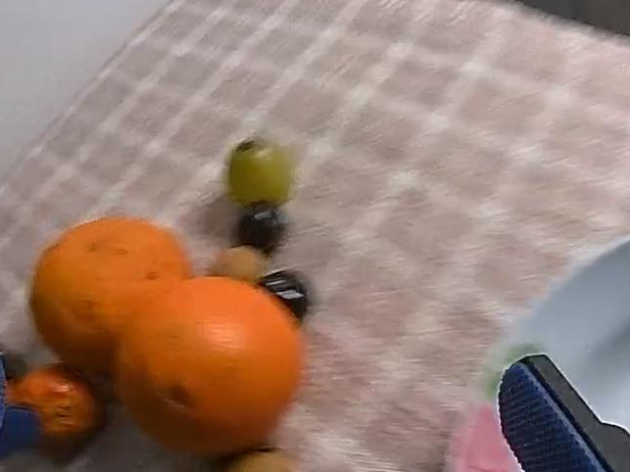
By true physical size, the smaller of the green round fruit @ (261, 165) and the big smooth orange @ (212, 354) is the green round fruit.
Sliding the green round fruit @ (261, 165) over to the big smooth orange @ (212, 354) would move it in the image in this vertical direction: down.
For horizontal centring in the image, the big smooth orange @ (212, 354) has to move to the right.
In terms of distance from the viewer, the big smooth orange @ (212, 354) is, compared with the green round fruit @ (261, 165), closer.
